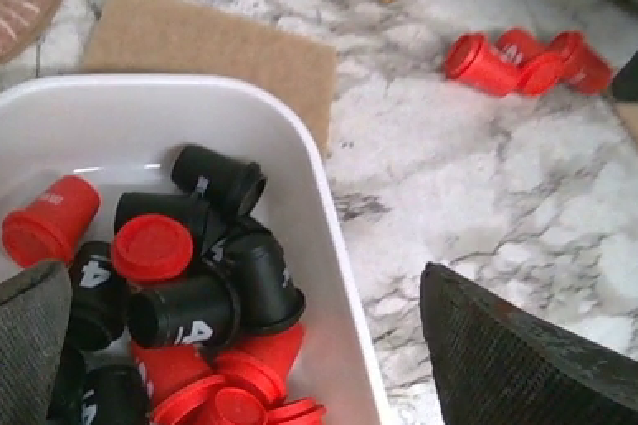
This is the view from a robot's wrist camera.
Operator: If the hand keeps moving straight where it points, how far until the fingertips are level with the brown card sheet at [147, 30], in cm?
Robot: 24.7
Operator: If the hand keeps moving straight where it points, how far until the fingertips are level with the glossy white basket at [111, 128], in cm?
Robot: 15.2
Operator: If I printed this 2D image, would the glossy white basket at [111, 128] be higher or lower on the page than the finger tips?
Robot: higher
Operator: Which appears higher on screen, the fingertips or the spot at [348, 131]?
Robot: the spot at [348, 131]
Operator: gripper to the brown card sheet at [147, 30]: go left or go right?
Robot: left
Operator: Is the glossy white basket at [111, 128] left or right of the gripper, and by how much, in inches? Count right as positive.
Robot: -2.5
